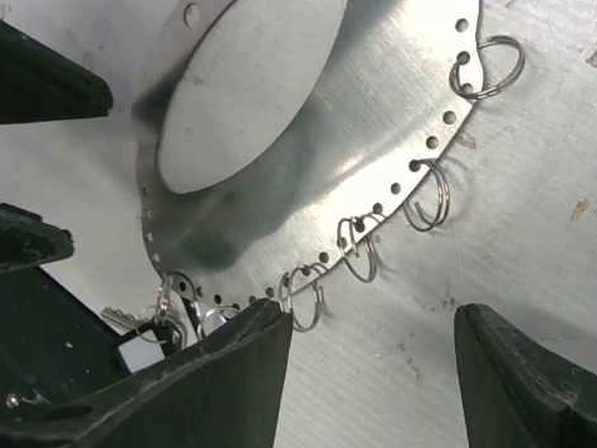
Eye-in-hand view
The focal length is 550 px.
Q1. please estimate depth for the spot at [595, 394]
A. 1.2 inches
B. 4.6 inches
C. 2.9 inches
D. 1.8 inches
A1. C.

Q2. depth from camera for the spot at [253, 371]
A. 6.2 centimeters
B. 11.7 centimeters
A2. B.

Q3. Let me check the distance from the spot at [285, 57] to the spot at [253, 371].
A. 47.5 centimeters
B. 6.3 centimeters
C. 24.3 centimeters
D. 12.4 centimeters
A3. D.

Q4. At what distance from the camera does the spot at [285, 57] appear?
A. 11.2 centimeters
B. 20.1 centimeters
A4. B.

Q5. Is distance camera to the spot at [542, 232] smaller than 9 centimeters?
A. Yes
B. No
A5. B.

